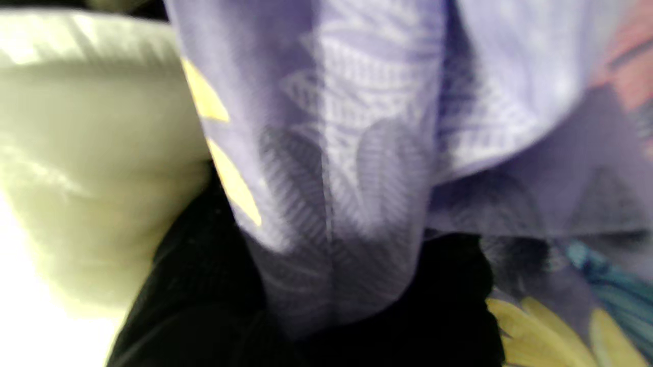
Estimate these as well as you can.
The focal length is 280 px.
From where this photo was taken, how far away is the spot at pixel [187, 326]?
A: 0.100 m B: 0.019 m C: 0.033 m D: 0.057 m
D

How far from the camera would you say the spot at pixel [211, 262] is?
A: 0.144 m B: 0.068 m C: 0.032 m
B

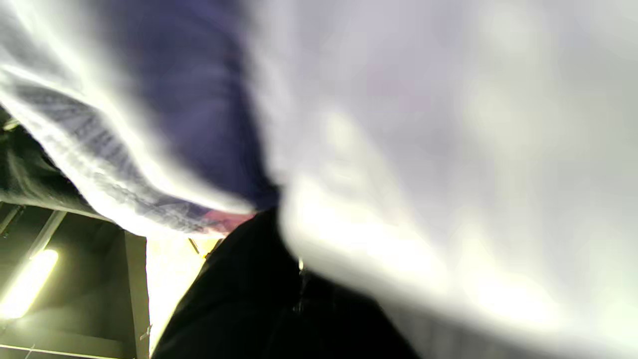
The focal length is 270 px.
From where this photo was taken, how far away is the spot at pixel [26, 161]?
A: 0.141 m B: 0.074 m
A

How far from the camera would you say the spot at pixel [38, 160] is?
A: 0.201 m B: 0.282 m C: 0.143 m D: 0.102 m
C

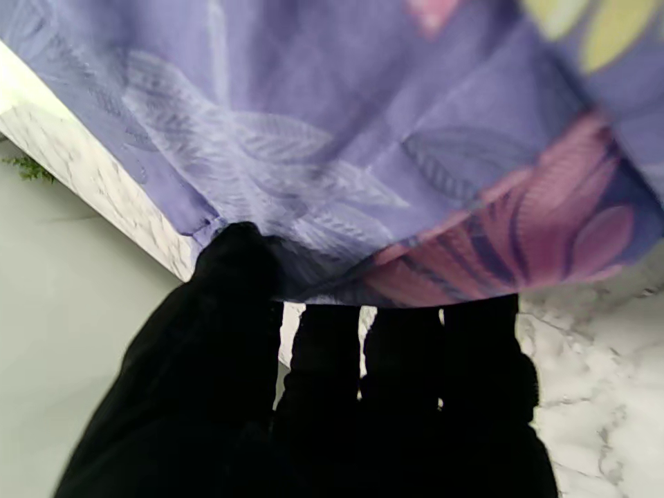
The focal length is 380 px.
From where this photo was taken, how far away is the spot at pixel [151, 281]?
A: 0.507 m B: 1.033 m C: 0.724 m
A

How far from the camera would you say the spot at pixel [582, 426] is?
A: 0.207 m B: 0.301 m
A

